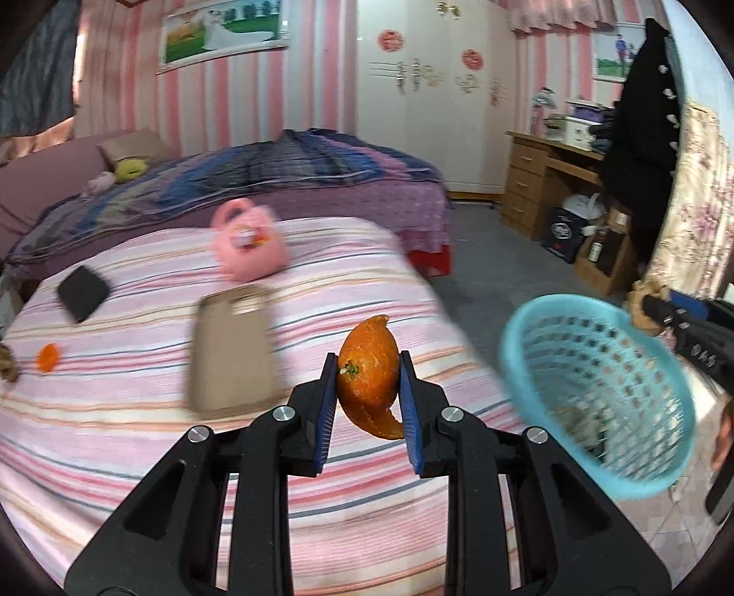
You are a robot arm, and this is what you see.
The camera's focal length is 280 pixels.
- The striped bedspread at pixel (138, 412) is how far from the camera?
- Around 14.9 cm.
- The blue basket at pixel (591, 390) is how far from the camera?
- Around 28.4 cm.
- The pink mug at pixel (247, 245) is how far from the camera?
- Around 27.0 cm.
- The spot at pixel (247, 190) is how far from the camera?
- Around 75.5 cm.
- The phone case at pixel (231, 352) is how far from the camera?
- Around 20.9 cm.
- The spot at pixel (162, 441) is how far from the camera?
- Around 13.6 cm.
